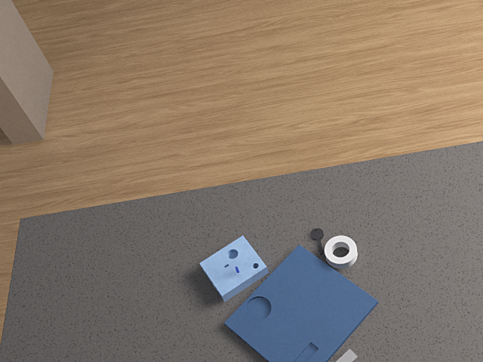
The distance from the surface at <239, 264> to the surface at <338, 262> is 17.5 cm.
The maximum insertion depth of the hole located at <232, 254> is 1.2 cm.
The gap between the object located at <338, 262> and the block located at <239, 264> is 10.5 cm.
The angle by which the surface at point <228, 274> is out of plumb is 90°.
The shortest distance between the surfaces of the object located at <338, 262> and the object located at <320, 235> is 0.4 cm.
